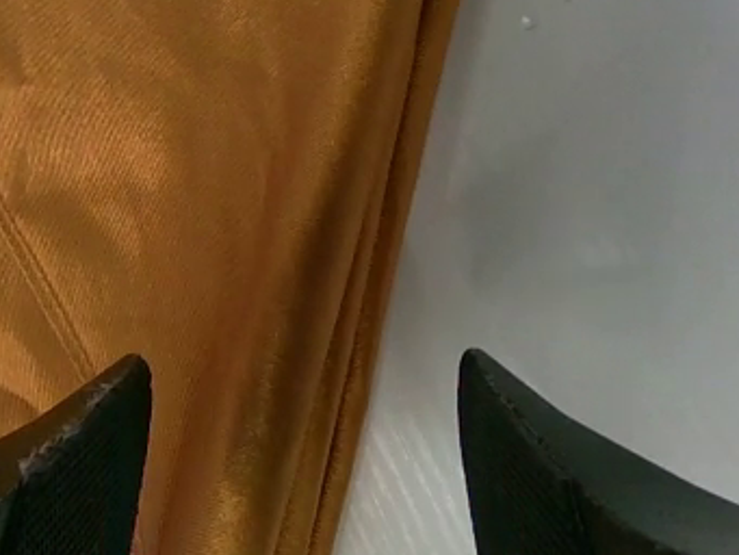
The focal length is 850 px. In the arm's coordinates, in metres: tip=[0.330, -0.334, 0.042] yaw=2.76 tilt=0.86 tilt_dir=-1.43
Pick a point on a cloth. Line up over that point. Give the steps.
Cloth: at (22, 53)
Where the gripper would land: (322, 352)
Error right in the picture ≈ -0.090 m
Error up in the picture ≈ 0.059 m
Picture right, in the arm's axes = (cos(yaw), sin(yaw)) = (cos(2.76), sin(2.76)) = (-0.928, 0.372)
Picture up, in the arm's axes = (-sin(yaw), cos(yaw)) = (-0.372, -0.928)
Move = error right × picture right + error up × picture up = -0.090 × (-0.928, 0.372) + 0.059 × (-0.372, -0.928) = (0.062, -0.088) m
Goal = tip + move = (0.330, -0.334) + (0.062, -0.088) = (0.392, -0.422) m
Distance to move = √(0.062² + (-0.088)²) = 0.108 m
Lined up already (within 0.02 m)? 0.108 ≥ 0.02, so no
